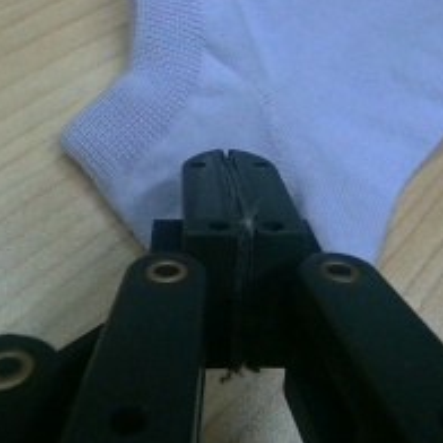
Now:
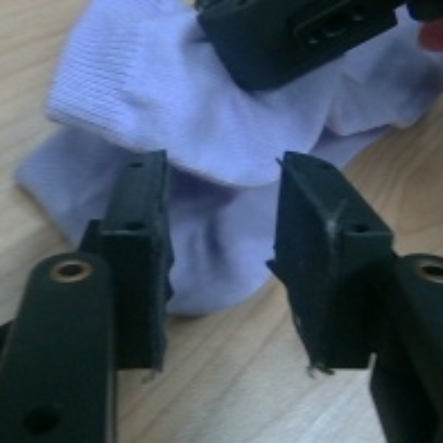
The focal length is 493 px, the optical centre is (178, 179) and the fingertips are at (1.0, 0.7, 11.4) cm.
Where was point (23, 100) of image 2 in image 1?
[61, 64]
